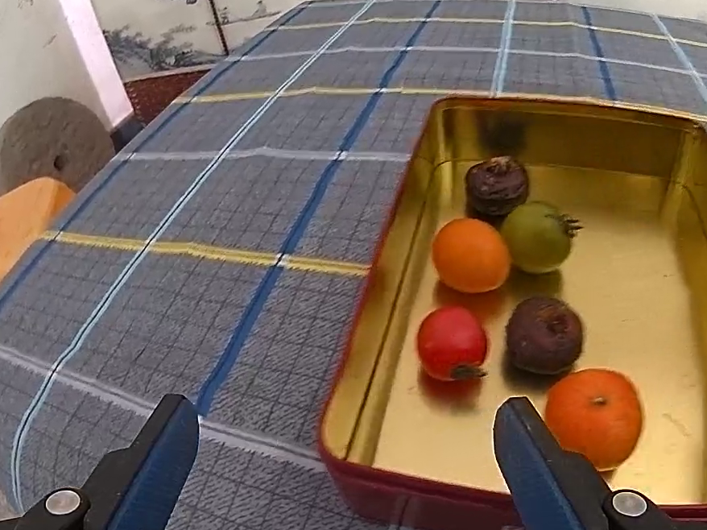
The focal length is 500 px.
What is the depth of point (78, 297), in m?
0.29
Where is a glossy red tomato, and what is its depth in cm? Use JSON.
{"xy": [451, 343], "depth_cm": 19.0}
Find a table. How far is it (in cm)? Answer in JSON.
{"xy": [213, 217], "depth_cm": 32.5}
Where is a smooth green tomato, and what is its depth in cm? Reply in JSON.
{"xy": [537, 237], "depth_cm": 21.8}
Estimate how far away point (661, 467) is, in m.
0.16
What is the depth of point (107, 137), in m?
1.55
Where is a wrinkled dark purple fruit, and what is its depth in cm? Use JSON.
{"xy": [497, 186], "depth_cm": 26.4}
